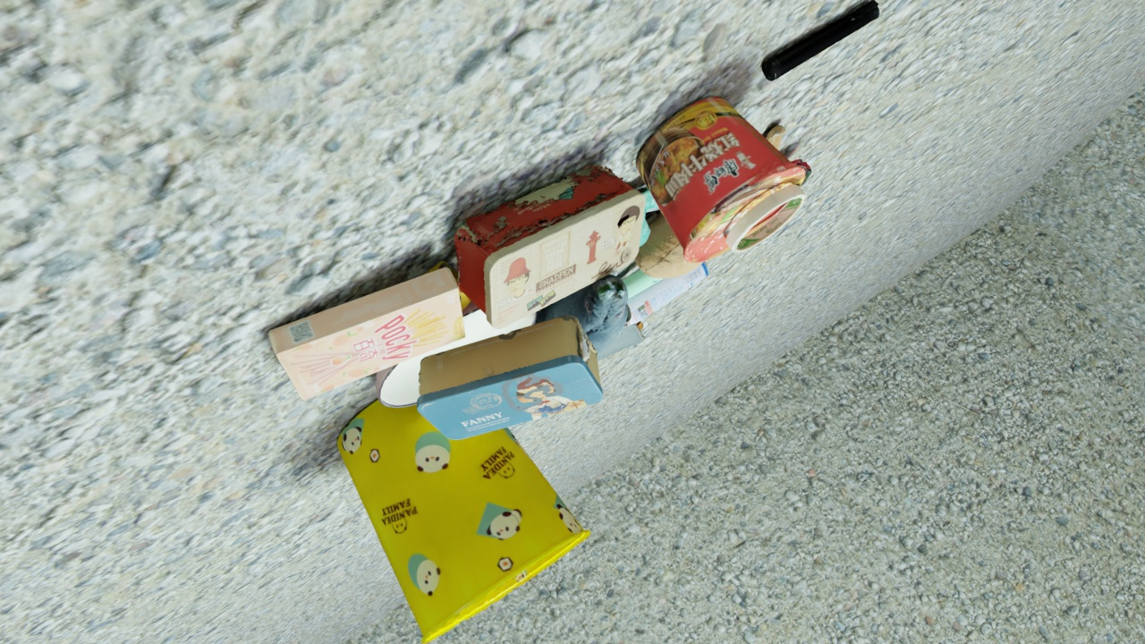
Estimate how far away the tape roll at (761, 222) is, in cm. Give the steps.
Opposite edges: (727, 246), (802, 189)
Real size ≈ 9.0 cm
Size in the image = √((802 - 727)² + (246 - 189)²) = 94 px
Focal length ≈ 820 px
Distance = focal length · real size / size in the image = 820 · 9.0 / 94 = 78.5 cm
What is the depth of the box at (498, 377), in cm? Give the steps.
Opposite edges: (416, 403), (596, 354)
Real size ≈ 18.0 cm
Size in the image = √((596 - 416)² + (403 - 354)²) = 187 px
Distance = focal length · real size / size in the image = 820 · 18.0 / 187 = 78.9 cm
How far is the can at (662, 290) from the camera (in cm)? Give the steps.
Opposite edges: (628, 322), (707, 268)
Real size ≈ 13.1 cm
Size in the image = √((707 - 628)² + (322 - 268)²) = 96 px
Distance = focal length · real size / size in the image = 820 · 13.1 / 96 = 111.9 cm
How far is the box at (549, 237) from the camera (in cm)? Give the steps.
Opposite edges: (459, 286), (644, 196)
Real size ≈ 18.4 cm
Size in the image = √((644 - 459)² + (286 - 196)²) = 206 px
Distance = focal length · real size / size in the image = 820 · 18.4 / 206 = 73.2 cm
